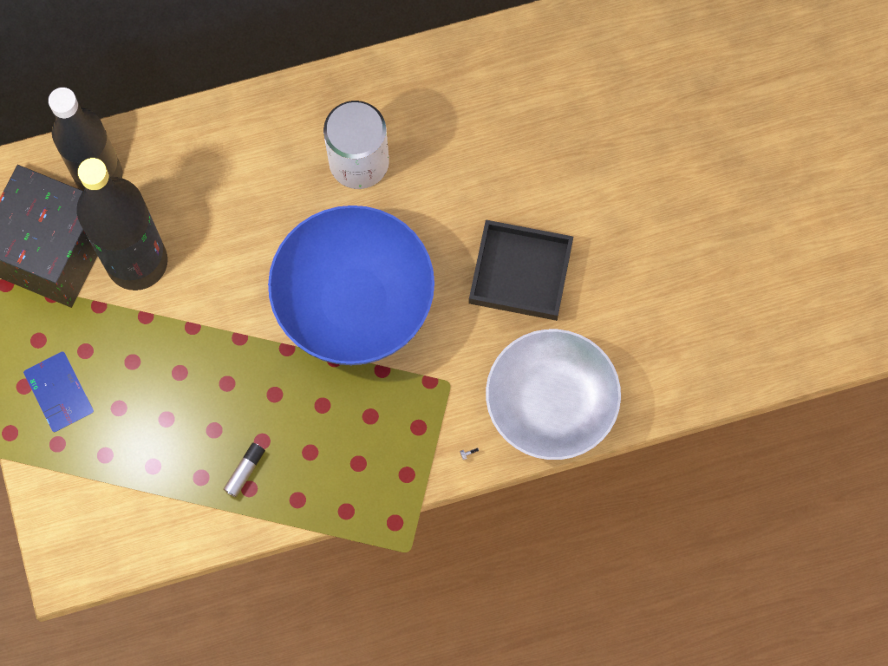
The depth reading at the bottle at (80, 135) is 7 feet.
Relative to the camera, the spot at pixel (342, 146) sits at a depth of 8 feet.
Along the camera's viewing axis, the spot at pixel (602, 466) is 10 feet out.
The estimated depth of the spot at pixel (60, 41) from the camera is 8 feet.
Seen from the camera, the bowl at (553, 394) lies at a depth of 8 feet.
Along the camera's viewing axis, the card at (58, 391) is 8 feet out.
